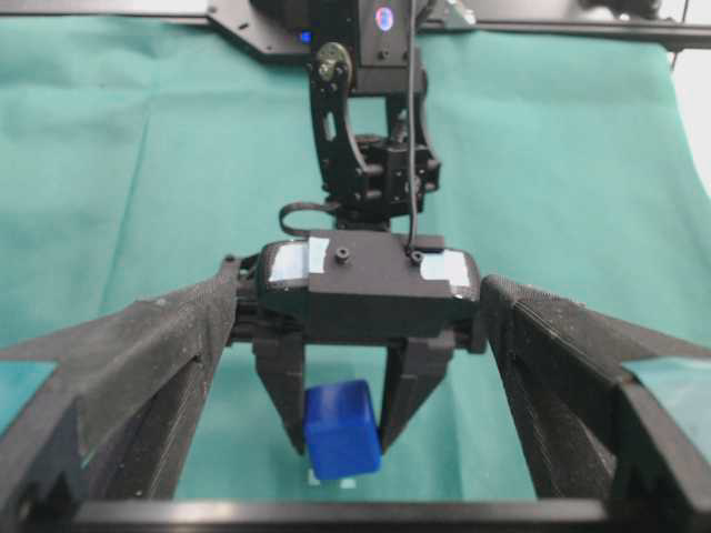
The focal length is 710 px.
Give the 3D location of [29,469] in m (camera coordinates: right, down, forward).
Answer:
(-0.039, 0.026, 0.088)

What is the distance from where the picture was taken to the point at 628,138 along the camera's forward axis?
0.605 metres

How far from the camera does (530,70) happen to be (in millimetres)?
648

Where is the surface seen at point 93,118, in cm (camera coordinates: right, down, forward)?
(-21.2, -12.2, 59.8)

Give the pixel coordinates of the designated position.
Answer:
(313, 479)

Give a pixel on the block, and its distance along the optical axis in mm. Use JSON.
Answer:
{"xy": [342, 429], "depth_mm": 350}

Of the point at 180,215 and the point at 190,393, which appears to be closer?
the point at 190,393

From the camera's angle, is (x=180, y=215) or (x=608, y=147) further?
(x=608, y=147)

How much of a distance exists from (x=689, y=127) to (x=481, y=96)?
0.183 m

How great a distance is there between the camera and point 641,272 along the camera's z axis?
1.709 feet

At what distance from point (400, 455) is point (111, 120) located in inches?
14.60

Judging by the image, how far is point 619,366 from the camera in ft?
0.334

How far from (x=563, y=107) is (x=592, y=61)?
0.233ft

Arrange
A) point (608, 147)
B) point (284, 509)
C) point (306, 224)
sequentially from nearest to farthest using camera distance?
point (284, 509) < point (306, 224) < point (608, 147)

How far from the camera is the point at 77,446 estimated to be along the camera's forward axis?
0.304ft

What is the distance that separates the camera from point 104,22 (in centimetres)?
65.7

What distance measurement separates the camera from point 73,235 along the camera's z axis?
52.4cm

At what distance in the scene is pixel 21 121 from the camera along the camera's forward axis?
1.947 ft

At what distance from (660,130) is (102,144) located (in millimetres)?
475
